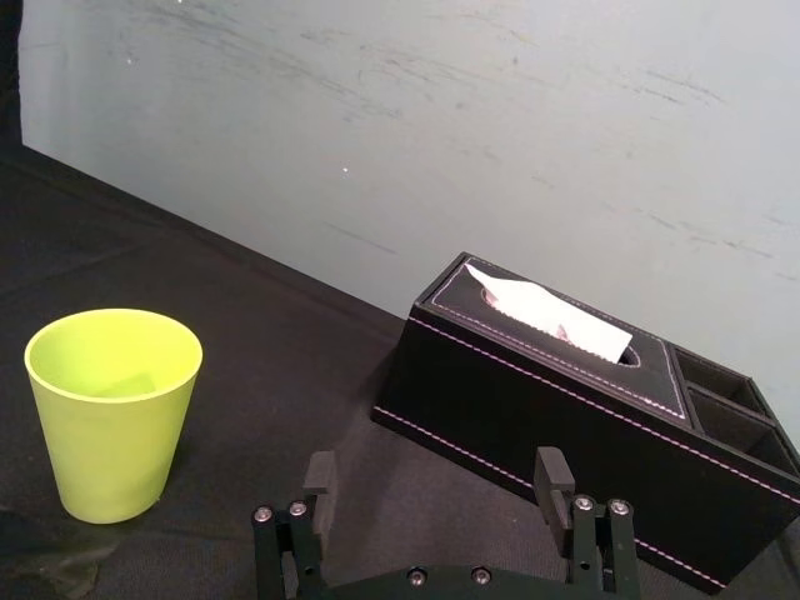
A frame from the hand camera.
<question>What is the distance between the camera and the tissue box? Give it in cm. Reply in plain English.</question>
<answer>Its depth is about 28.6 cm.</answer>
<question>Depth reading at the yellow-green cup? Give it in cm. Reply in plain English.</question>
<answer>17.9 cm from the camera.</answer>
<question>how long the yellow-green cup in real life
Give it in cm. Reply in plain English.</question>
<answer>Somewhere around 9.5 cm.</answer>
